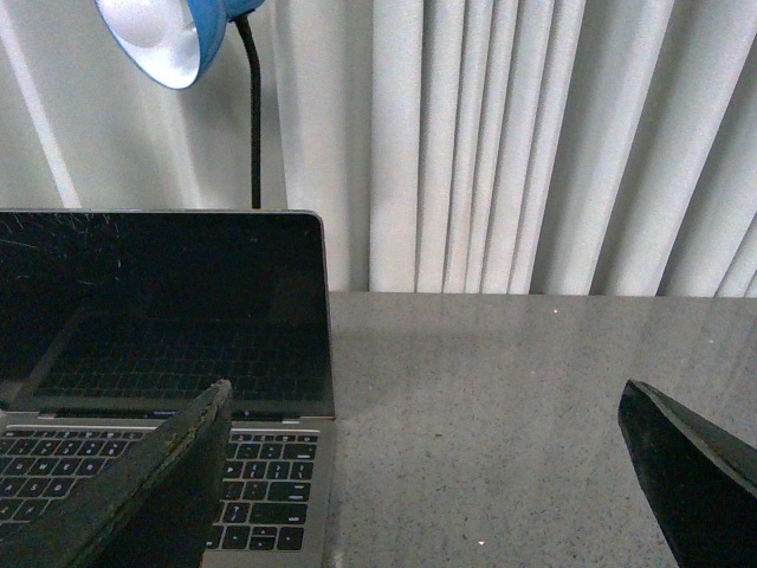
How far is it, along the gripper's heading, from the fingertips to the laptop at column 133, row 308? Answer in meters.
About 0.213 meters
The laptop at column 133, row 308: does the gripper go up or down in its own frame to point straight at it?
Down
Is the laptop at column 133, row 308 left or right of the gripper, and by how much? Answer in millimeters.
Left 188 millimeters
